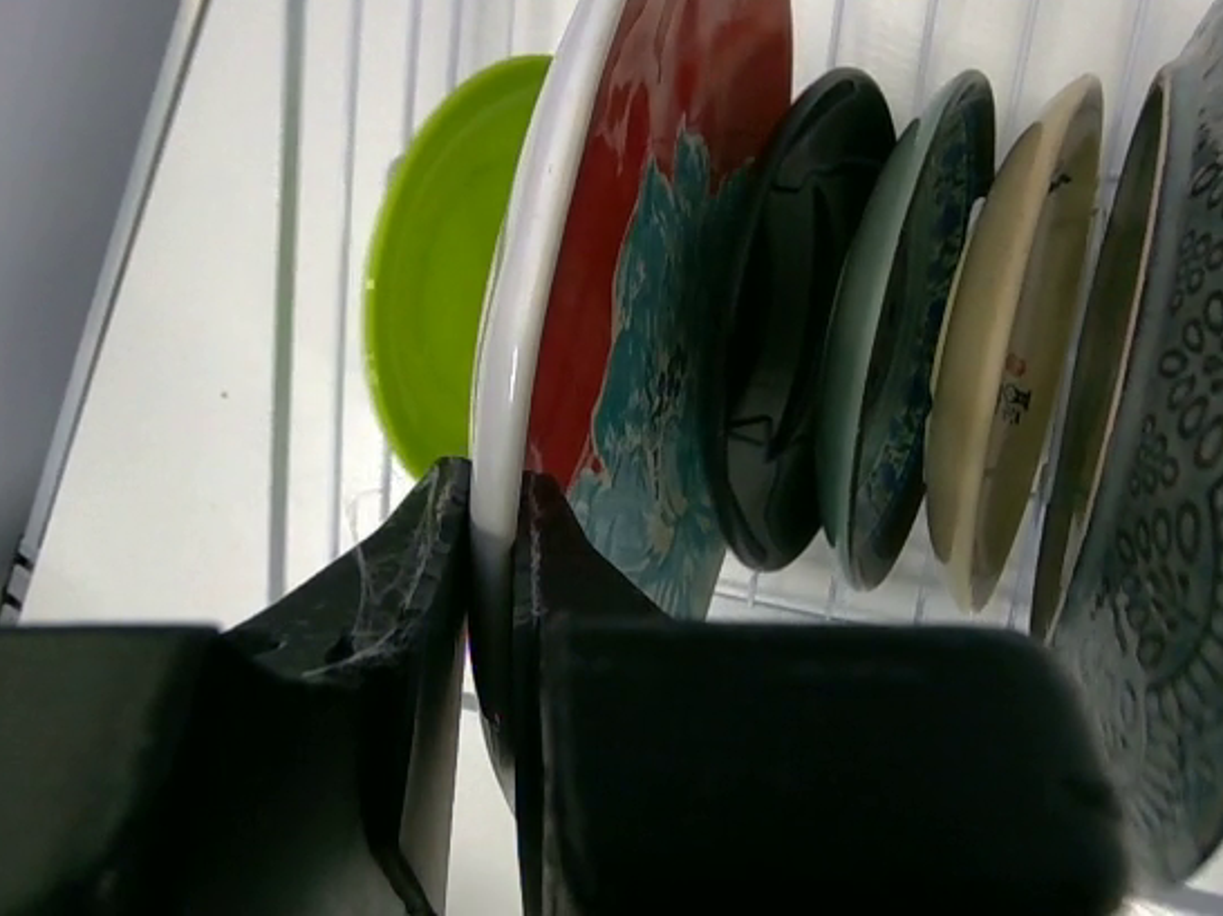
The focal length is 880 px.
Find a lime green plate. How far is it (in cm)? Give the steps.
Pixel: (440, 269)
Edges: (395, 456), (477, 72)
Size in pixels = √((477 − 395)² + (456 − 72)²) = 393 px
Actual size ≈ 11.3 cm
Depth = focal length × actual size ÷ size in pixels = 880 × 11.3 ÷ 393 = 25.3 cm
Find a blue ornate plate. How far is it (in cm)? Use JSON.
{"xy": [1192, 402], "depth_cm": 13.9}
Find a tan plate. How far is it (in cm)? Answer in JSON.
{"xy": [1013, 332], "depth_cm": 19.0}
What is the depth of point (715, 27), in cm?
17.3
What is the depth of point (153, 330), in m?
0.445
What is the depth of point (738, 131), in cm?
19.6
